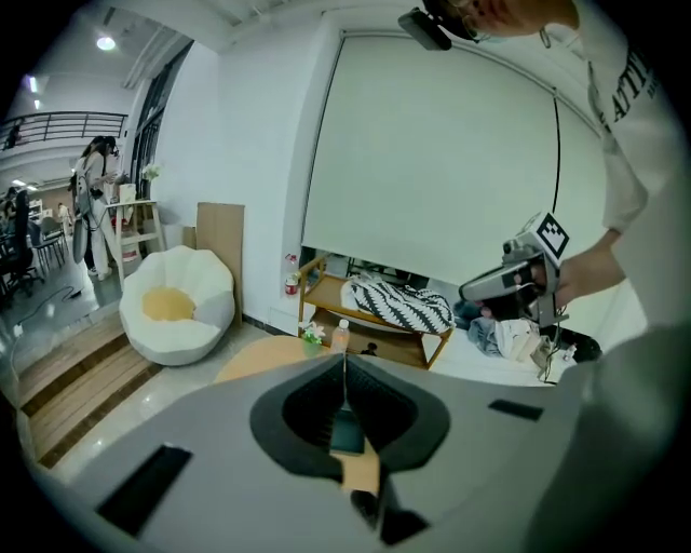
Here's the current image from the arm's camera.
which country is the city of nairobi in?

nairobi is in kenya.

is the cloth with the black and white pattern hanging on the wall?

no, it's lying on the low wooden rack in front of the blind.

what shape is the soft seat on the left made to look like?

it's shaped like a flower, with puffy petals around a round center.

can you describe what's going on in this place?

it's an indoor space with pale walls, a big blind and some casual furniture, seen past a dark gripper in the foreground. someone on the right is holding a handheld device with a black and white marker on it. in the background on the left, there are people standing near a wooden stand, with chairs and a railing further back.

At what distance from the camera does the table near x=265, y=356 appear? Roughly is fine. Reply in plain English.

That's 24 in.

